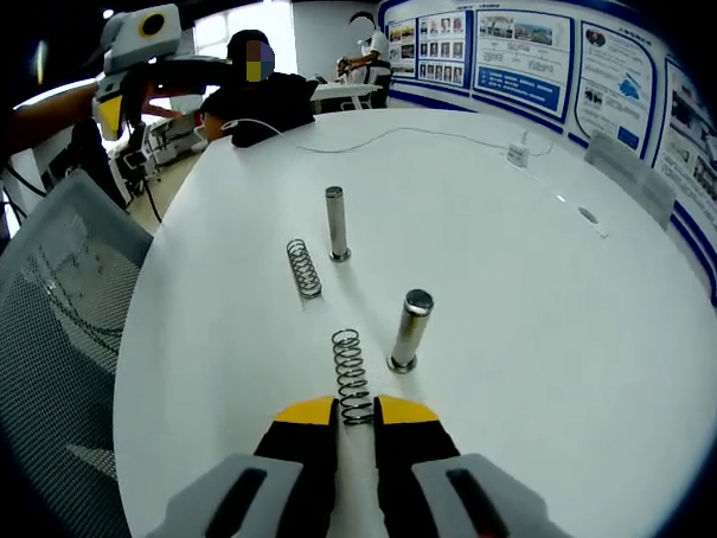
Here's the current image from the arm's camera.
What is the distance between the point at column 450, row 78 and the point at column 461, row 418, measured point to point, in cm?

347.2 centimetres.

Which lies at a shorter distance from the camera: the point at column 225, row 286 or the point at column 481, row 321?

The point at column 481, row 321.

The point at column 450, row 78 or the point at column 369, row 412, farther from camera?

The point at column 450, row 78.

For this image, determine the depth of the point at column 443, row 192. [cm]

27.2 centimetres.

